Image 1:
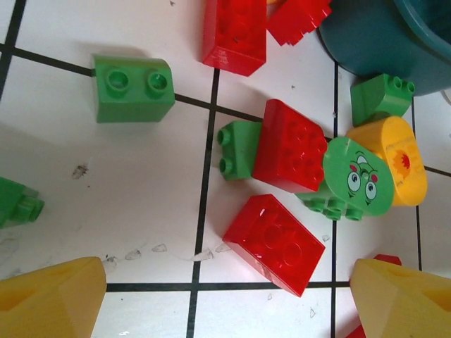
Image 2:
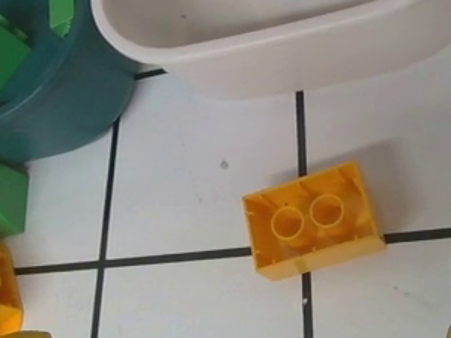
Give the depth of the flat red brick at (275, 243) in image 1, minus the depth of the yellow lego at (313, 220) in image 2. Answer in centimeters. -8.0 cm
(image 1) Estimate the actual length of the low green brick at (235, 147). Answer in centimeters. 3.2 cm
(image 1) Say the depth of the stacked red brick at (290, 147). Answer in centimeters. 14.2 cm
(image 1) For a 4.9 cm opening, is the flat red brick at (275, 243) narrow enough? yes
